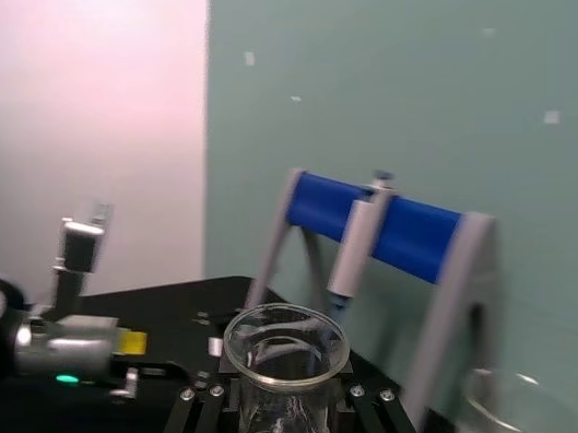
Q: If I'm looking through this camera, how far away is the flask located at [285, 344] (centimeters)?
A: 16.8 centimeters
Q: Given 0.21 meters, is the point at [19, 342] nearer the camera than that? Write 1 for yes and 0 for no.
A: 0
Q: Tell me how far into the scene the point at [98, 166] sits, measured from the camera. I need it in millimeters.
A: 973 millimeters
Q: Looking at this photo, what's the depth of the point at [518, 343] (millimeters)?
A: 450 millimeters
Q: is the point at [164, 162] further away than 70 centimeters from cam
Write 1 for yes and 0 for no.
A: 1
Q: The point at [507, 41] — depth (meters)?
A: 0.439 meters
